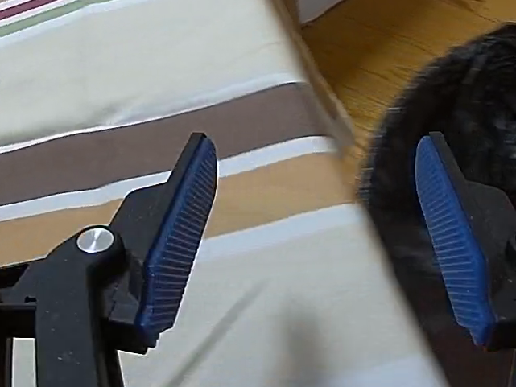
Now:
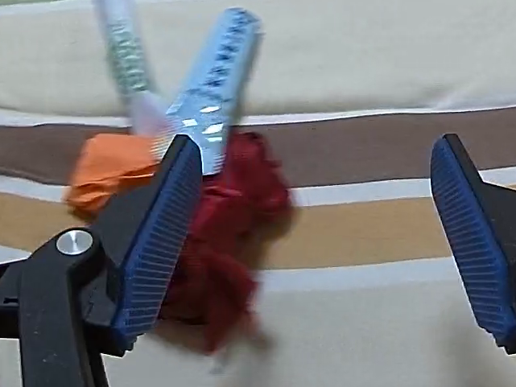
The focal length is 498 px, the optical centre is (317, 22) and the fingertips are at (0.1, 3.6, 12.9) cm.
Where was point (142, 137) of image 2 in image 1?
out of view
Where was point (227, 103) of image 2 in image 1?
out of view
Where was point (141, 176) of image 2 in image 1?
out of view
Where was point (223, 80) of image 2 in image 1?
out of view
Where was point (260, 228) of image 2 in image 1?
out of view
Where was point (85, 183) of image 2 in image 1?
out of view
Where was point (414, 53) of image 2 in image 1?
[103, 76]
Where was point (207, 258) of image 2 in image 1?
out of view
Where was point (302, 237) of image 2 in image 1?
out of view
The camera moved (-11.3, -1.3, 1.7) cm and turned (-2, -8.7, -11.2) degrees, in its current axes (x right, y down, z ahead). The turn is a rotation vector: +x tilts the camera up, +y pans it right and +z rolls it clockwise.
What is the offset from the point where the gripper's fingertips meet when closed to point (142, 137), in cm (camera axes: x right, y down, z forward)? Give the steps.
Same point in image 1: out of view, so can't triangulate
Depth by eye ≈ 17.6 cm
Right of the camera ≈ -6.6 cm
Down from the camera ≈ 4.3 cm
From the fingertips = (right, down, depth) - fingertips = (-6.6, 4.3, 17.6) - (0.1, 3.6, 12.9) = (-6.7, 0.7, 4.7) cm
Between the fingers? no
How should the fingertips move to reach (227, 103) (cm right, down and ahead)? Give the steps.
Same point in image 1: out of view, so can't triangulate
Depth by eye ≈ 18.7 cm
Right of the camera = (x - centre x) × depth / focal length = (227 - 317) × 18.7 / 498 = -3.4 cm
Down from the camera = (y - centre y) × depth / focal length = (103 - 22) × 18.7 / 498 = 3.0 cm
From the fingertips = (right, down, depth) - fingertips = (-3.4, 3.0, 18.7) - (0.1, 3.6, 12.9) = (-3.5, -0.6, 5.8) cm
Between the fingers? no
